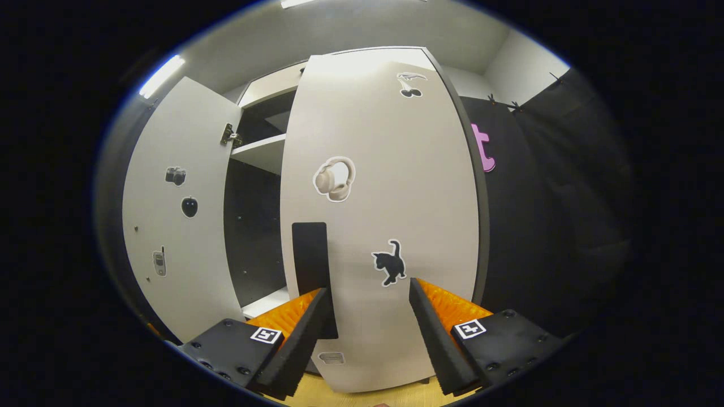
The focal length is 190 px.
Prompt: Which is nearer to us in this shot, the spot at column 470, row 87 or the spot at column 258, row 121? Answer in a sentence.
Response: Out of the spot at column 470, row 87 and the spot at column 258, row 121, closest to the camera is the spot at column 258, row 121.

Prompt: Check if the spot at column 255, row 321 is closer to camera than the spot at column 419, row 220.
Response: Yes.

Prompt: distance camera the spot at column 319, row 114
Answer in a sentence.
Response: The estimated depth of the spot at column 319, row 114 from the camera is 21.8 centimeters.

Prompt: Depth estimate for the spot at column 447, row 194, please. Answer in a sentence.
Response: The distance from the camera to the spot at column 447, row 194 is 19.6 centimeters.

